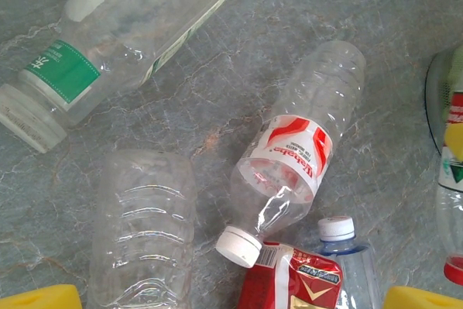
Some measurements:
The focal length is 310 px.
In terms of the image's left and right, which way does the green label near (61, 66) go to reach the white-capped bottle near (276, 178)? right
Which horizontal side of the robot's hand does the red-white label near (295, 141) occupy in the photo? right
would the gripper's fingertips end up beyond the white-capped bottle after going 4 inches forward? no
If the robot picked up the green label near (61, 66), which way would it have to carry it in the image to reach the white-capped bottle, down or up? down
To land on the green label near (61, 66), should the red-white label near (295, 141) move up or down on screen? up
